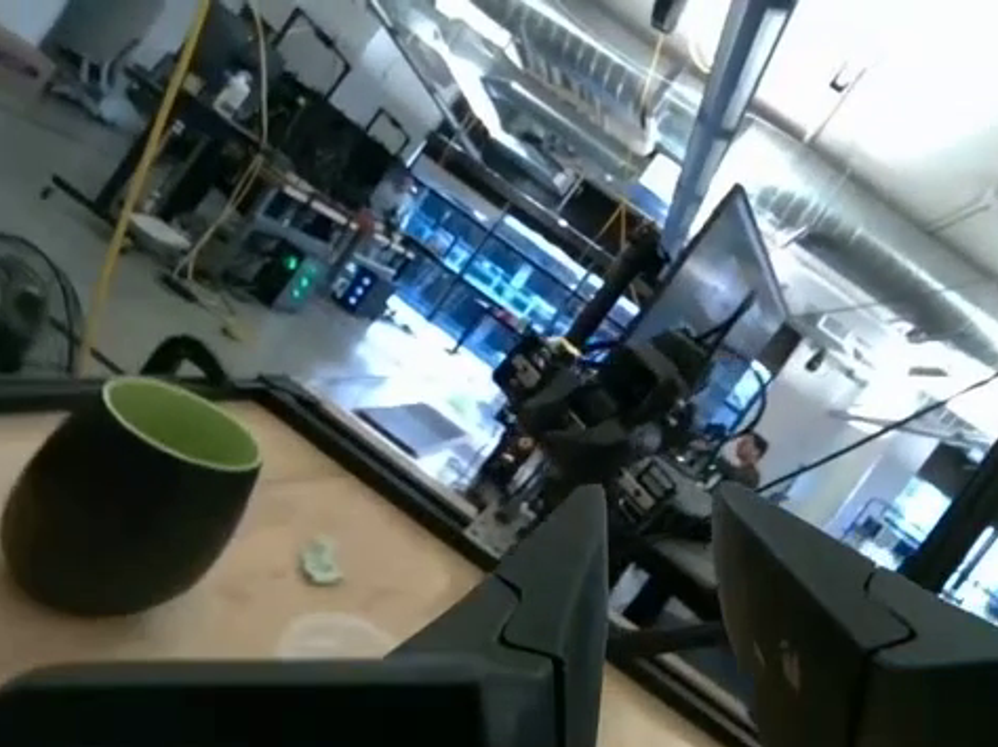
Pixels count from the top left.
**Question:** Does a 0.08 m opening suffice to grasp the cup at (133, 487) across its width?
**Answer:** No.

